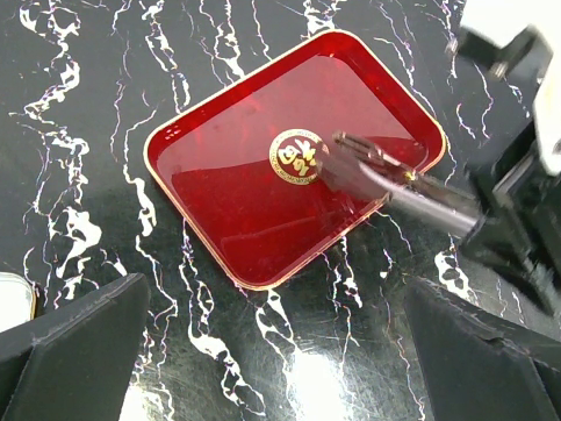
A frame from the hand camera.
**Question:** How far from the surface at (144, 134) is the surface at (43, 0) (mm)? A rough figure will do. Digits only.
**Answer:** 175

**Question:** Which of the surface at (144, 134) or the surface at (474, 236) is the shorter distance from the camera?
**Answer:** surface at (474, 236)

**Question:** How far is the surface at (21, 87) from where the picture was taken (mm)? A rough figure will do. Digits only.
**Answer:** 407

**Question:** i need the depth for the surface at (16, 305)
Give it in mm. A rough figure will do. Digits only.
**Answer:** 342

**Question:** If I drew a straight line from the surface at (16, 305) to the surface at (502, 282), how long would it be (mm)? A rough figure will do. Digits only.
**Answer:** 405

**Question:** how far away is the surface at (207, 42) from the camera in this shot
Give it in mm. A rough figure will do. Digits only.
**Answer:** 447

